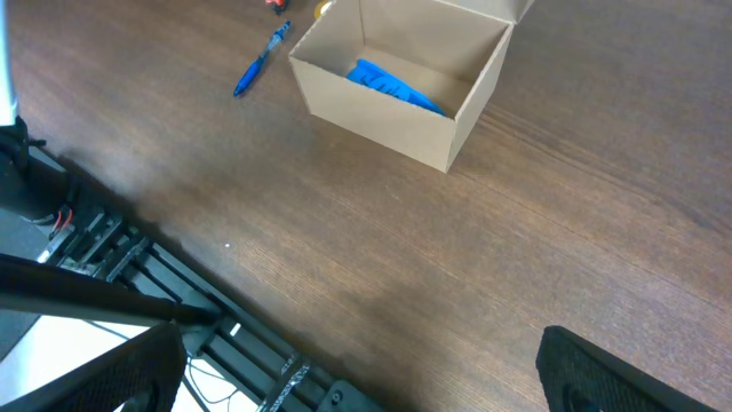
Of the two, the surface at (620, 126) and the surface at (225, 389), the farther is the surface at (620, 126).
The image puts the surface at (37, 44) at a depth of 60.1 centimetres.
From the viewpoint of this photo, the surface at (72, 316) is 23.3 centimetres away.
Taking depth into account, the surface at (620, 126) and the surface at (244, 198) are 44.8 centimetres apart.
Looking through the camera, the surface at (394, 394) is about 34.6 centimetres away.
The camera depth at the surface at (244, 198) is 44.6 centimetres.
